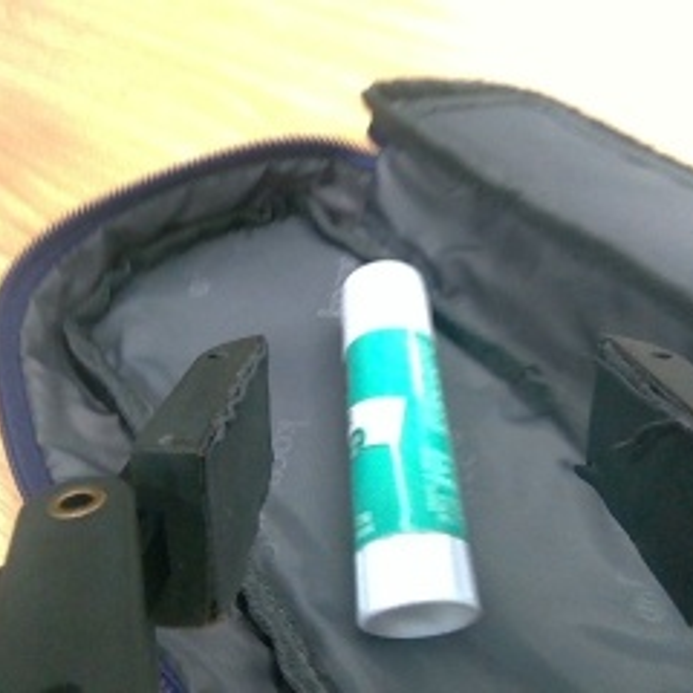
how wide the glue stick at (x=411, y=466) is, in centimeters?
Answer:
Around 2.3 centimeters across.
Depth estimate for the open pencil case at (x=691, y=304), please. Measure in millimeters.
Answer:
The camera is 150 millimeters from the open pencil case at (x=691, y=304).
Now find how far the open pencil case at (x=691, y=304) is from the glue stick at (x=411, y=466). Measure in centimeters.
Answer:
The distance is about 7.7 centimeters.
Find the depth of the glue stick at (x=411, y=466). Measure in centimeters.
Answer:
Maybe 14.0 centimeters.
